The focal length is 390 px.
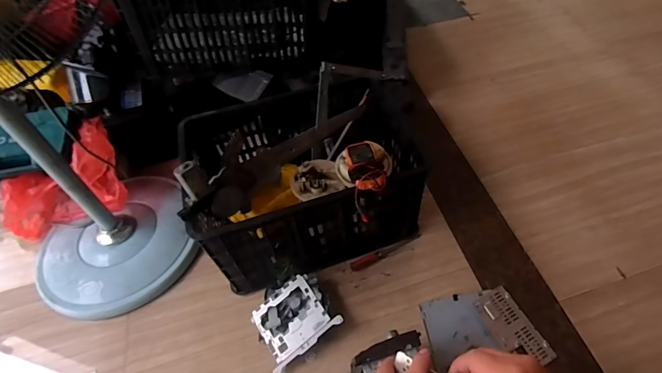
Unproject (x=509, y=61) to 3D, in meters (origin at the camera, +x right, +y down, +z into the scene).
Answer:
(0.729, -0.508, 1.496)

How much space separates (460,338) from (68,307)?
0.90 metres

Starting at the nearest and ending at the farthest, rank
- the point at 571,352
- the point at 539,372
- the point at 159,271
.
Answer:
the point at 539,372, the point at 571,352, the point at 159,271

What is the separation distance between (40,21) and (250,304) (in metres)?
1.07

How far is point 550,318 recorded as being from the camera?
863 mm

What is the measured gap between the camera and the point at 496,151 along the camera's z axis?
1.15 meters

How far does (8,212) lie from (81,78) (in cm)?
38.0

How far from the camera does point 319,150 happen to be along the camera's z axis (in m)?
0.93

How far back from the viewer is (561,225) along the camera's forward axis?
3.225 feet

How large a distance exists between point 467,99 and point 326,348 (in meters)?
0.95

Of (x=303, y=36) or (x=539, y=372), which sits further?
(x=303, y=36)

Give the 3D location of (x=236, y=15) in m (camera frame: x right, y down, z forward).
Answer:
(-0.238, -0.436, 0.993)

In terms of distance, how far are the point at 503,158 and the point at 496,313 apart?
48.7 centimetres

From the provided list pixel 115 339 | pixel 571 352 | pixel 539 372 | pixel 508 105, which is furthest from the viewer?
pixel 508 105

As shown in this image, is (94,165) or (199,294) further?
(94,165)

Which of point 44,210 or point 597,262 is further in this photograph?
point 44,210

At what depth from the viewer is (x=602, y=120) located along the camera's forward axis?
1.16m

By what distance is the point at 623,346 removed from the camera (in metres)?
0.81

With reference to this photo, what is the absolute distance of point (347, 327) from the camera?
34.83 inches

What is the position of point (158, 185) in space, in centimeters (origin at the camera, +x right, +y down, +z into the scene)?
(-51.4, -0.4, 122.3)

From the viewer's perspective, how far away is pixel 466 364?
14.44 inches

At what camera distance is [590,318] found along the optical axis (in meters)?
0.84

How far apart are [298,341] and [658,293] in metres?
0.87
